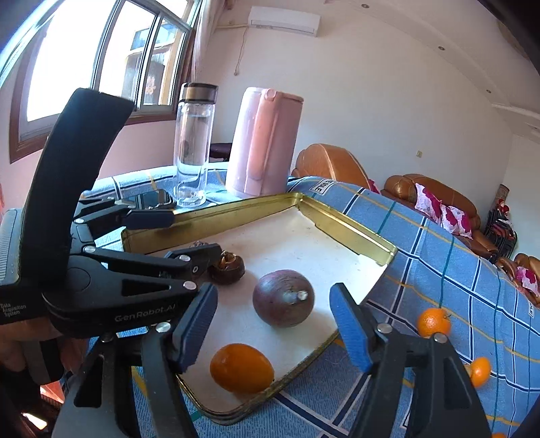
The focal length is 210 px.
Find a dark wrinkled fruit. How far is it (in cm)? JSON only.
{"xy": [284, 295], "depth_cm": 14.8}
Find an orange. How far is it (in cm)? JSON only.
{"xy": [239, 367], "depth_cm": 9.8}
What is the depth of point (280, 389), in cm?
12.1
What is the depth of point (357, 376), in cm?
13.6
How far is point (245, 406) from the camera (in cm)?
7.5
